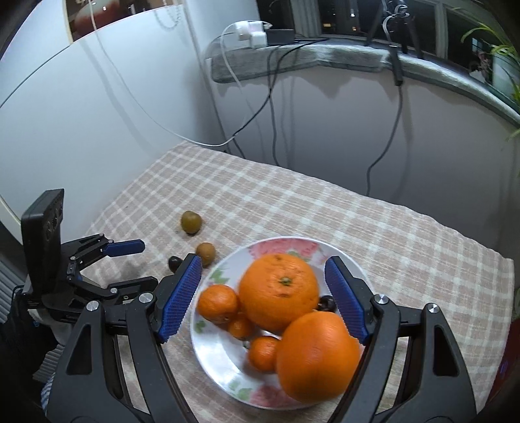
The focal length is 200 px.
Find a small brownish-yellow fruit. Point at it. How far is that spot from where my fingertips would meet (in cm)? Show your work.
Where the fingertips would meet: pixel (263, 260), depth: about 12.9 cm
Small brownish-yellow fruit: pixel (206, 252), depth: about 23.3 cm
Ahead = object depth - fingertip depth = 23.3 - 12.9 = 10.4 cm
Right of the fingertips: about -6.8 cm
Down from the fingertips: about 2.0 cm
Total distance = sqrt(ahead^2 + right^2 + down^2) = sqrt(10.4^2 + (-6.8)^2 + 2.0^2) = 12.6 cm
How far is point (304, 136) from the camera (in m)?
0.450
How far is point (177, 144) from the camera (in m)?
0.484
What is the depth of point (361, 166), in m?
0.402
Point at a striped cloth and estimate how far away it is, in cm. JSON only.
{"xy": [416, 260], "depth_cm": 18.9}
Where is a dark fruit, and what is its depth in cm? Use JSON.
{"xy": [325, 304], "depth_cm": 17.0}
